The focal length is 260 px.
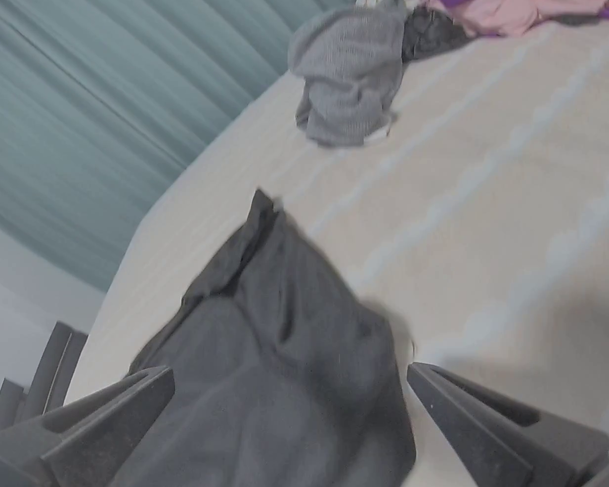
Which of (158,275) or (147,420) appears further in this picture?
(158,275)

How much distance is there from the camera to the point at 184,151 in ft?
4.563

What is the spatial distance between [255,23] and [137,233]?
1224 millimetres

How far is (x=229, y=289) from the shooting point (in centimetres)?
25.7

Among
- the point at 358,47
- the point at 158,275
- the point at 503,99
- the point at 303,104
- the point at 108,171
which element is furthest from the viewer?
the point at 108,171

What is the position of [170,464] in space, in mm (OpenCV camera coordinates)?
(-118, 202, 168)

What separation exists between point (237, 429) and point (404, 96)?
0.369 m

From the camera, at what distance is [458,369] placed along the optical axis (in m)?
0.106

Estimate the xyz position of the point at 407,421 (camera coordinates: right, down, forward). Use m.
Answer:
(0.052, 0.086, 0.106)

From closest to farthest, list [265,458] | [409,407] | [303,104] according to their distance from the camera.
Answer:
[409,407]
[265,458]
[303,104]

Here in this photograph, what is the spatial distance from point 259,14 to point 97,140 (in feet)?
3.874

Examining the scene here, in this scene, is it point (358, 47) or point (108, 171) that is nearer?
point (358, 47)

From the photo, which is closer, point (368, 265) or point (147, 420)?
point (147, 420)

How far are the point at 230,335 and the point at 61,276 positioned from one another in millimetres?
2625

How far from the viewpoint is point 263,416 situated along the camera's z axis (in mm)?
153

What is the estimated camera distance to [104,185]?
1.390 metres

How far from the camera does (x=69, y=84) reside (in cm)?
94.5

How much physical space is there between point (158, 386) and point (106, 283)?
2623 millimetres

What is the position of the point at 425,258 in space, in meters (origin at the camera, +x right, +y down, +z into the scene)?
(0.075, 0.009, 0.151)

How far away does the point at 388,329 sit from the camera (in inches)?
5.36

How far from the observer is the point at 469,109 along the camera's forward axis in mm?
191

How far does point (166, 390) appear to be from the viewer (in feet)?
0.262

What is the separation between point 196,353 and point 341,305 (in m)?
0.168
